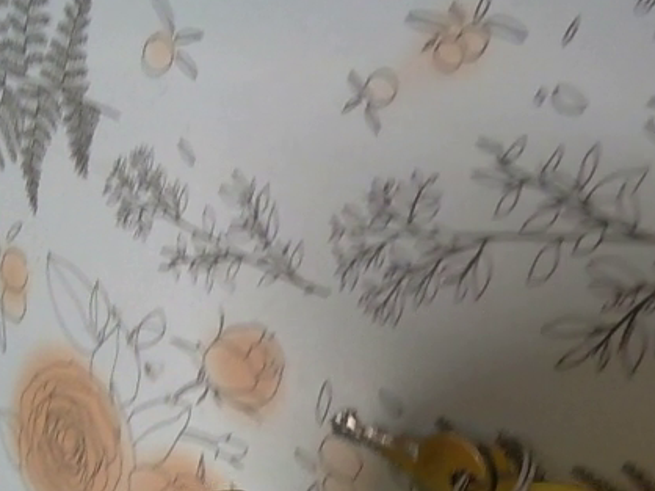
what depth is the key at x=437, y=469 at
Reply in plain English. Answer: Looks like 9.7 cm.
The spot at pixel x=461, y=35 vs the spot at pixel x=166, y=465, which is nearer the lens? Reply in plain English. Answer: The spot at pixel x=461, y=35 is nearer the lens.
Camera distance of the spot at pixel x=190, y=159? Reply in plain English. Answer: 12.5 cm, roughly.
